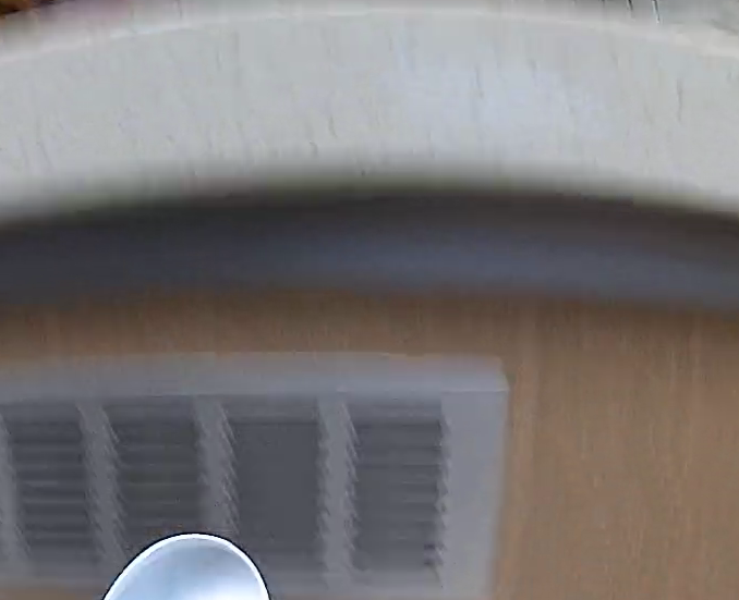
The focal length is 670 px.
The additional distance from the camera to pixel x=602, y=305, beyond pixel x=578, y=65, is 3 centimetres.
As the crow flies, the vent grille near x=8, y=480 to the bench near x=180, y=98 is 14 centimetres.
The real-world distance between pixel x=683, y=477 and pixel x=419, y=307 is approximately 11 centimetres.
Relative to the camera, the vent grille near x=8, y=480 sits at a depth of 19 centimetres.
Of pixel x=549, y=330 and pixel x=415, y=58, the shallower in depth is pixel x=415, y=58.
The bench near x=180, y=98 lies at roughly 17 centimetres from the camera.
